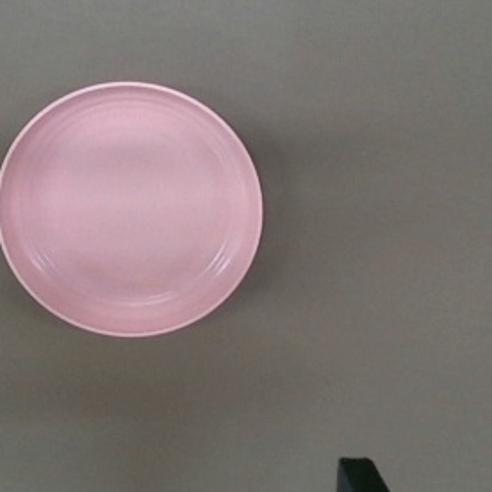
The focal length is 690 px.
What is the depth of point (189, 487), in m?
0.62
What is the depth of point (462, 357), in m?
0.58
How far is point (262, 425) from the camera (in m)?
0.60
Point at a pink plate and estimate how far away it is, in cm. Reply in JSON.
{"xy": [127, 200], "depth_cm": 53.5}
